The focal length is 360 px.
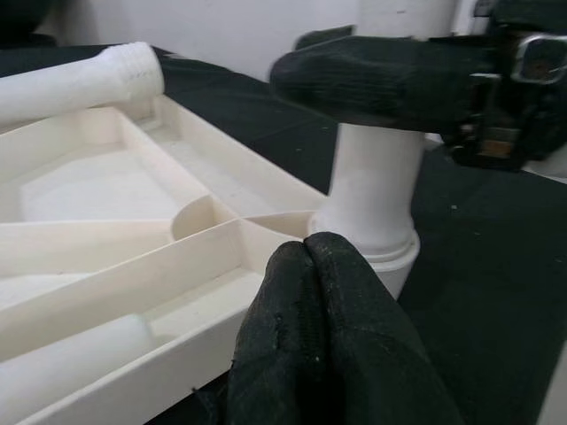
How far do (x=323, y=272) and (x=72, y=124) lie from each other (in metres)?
0.292

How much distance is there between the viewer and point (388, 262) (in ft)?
0.486

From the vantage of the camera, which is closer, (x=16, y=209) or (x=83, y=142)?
(x=16, y=209)

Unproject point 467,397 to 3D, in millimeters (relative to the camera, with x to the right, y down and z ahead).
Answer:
(73, 71, 144)

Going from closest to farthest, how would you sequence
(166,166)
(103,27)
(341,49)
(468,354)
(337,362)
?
(337,362) < (341,49) < (468,354) < (166,166) < (103,27)

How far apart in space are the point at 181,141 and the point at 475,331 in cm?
26.7

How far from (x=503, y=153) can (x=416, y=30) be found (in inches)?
1.83

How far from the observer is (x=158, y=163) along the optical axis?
0.247 meters

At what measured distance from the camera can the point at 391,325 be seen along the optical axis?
6.1cm

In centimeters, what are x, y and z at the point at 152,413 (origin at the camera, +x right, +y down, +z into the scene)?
(-4.2, 6.1, 11.3)

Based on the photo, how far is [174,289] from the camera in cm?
16.0

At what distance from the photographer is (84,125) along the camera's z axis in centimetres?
29.3

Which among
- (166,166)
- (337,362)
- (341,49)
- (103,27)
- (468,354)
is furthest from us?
(103,27)

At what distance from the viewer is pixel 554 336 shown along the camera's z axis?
6.91 inches

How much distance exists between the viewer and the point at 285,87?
98 mm

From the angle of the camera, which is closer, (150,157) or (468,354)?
(468,354)

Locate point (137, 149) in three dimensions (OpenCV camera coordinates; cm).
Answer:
(-11.6, -5.6, 27.5)

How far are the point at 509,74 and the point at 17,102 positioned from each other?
0.315 metres

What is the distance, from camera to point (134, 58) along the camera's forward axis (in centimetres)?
31.6

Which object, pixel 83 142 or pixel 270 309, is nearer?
pixel 270 309

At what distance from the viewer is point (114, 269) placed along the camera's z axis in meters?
0.135

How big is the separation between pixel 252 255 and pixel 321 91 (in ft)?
0.313

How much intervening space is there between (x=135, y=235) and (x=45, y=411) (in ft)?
0.290
